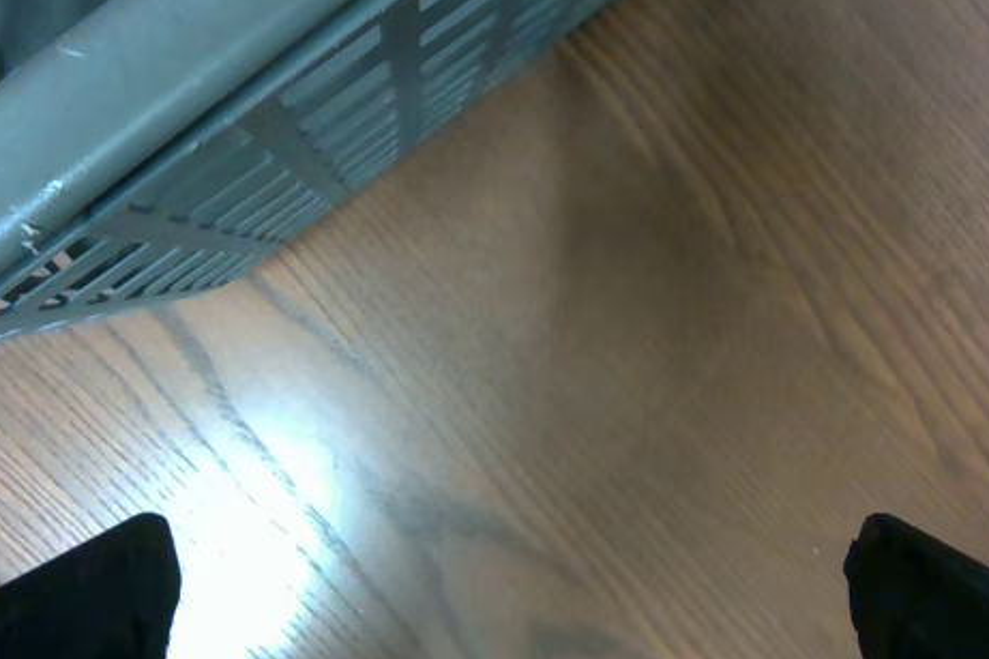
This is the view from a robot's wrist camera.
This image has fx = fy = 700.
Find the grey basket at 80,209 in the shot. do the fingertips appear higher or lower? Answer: Lower.
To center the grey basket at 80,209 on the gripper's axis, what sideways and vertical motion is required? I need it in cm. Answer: Left: 7.2 cm and up: 3.6 cm.
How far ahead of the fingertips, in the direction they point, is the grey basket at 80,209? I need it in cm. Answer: 4.2 cm.
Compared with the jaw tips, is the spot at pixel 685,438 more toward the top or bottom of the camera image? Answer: Top.
